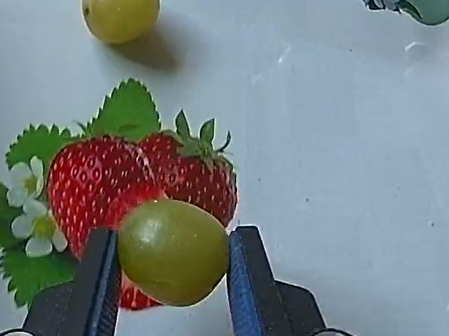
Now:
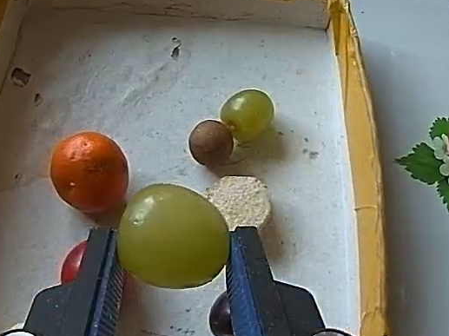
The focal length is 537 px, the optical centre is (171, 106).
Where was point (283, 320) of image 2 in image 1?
on the gripper
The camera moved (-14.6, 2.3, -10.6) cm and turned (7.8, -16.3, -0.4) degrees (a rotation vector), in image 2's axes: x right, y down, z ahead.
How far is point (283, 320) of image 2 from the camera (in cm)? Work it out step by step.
Match in image 1: it moves with the camera, so can't triangulate
Depth by eye ≈ 8.6 cm
